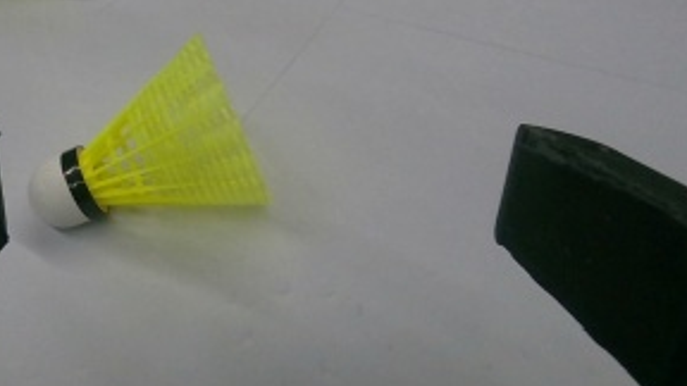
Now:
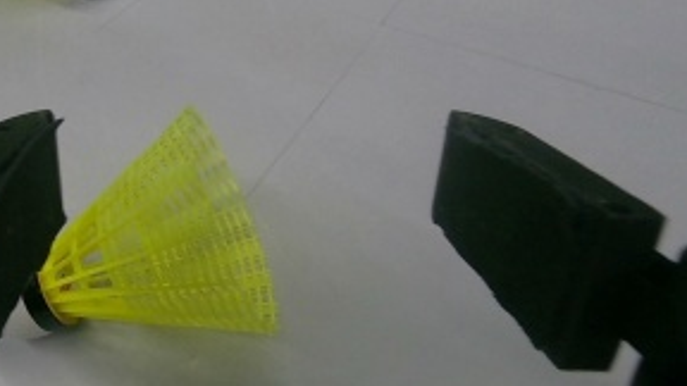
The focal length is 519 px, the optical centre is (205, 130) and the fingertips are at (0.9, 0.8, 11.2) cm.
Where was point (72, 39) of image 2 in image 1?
[74, 20]
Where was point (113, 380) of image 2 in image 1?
[138, 255]
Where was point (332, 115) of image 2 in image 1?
[304, 71]
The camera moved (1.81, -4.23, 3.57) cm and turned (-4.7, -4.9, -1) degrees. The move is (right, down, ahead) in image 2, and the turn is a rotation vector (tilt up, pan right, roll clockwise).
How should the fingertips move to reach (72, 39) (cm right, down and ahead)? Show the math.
Match in image 1: (74, 20)
Lens distortion: small
Corrected for the turn = (74, 20) rotated by (4.7, 4.9, 1) degrees = (120, -25)
Parallax in y = -25 − 39 = -64 px
Pixels from centre = -25 − 130 = -155 px
Depth = (focal length × move down − pixels from centre × move ahead) ÷ parallax = (519 × (-4.23) − (-155) × 3.57) ÷ (-64) = (-2195.37 − (-553.35)) ÷ (-64) = -1642.02 ÷ (-64) = 25.7 cm
Right of the camera = (x − centre x) × depth ÷ focal length = (72 − 205) × 25.7 ÷ 519 = -6.6 cm
Down from the camera = (y − centre y) × depth ÷ focal length = (39 − 130) × 25.7 ÷ 519 = -4.5 cm
Offset = (right, down, depth) − fingertips = (-6.6, -4.5, 25.7) − (0.9, 0.8, 11.2) = (-7.5, -5.3, 14.5) cm
Between the fingers? no
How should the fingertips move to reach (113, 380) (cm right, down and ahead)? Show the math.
Match in image 1: (138, 255)
Lens distortion: small
Corrected for the turn = (138, 255) rotated by (4.7, 4.9, 1) degrees = (182, 209)
Parallax in y = 209 − 380 = -171 px
Pixels from centre = 209 − 130 = 79 px
Depth = (focal length × move down − pixels from centre × move ahead) ÷ parallax = (519 × (-4.23) − 79 × 3.57) ÷ (-171) = (-2195.37 − 282.03) ÷ (-171) = -2477.4 ÷ (-171) = 14.5 cm
Right of the camera = (x − centre x) × depth ÷ focal length = (113 − 205) × 14.5 ÷ 519 = -2.6 cm
Down from the camera = (y − centre y) × depth ÷ focal length = (380 − 130) × 14.5 ÷ 519 = 7.0 cm
Offset = (right, down, depth) − fingertips = (-2.6, 7.0, 14.5) − (0.9, 0.8, 11.2) = (-3.5, 6.2, 3.3) cm
Between the fingers? no
